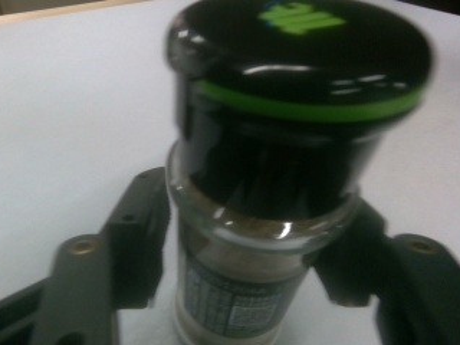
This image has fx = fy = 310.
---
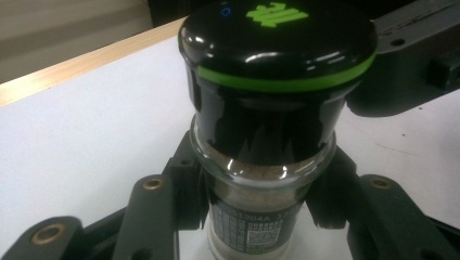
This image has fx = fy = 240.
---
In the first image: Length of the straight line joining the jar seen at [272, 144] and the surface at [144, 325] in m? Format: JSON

{"answer_m": 0.102}

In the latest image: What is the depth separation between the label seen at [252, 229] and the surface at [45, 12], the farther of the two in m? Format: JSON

{"answer_m": 1.022}

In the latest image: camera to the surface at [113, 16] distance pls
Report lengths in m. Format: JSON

{"answer_m": 1.358}

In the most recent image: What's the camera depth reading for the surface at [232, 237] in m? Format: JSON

{"answer_m": 0.077}

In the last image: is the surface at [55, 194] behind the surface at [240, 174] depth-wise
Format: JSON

{"answer": true}

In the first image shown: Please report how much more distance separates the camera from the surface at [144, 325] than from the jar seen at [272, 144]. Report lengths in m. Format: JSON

{"answer_m": 0.069}

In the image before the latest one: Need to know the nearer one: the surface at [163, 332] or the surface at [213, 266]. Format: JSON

{"answer": "surface at [213, 266]"}

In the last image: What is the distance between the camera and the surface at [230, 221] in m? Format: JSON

{"answer_m": 0.071}

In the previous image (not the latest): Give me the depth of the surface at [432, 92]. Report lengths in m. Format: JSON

{"answer_m": 0.296}

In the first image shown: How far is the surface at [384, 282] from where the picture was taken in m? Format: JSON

{"answer_m": 0.063}

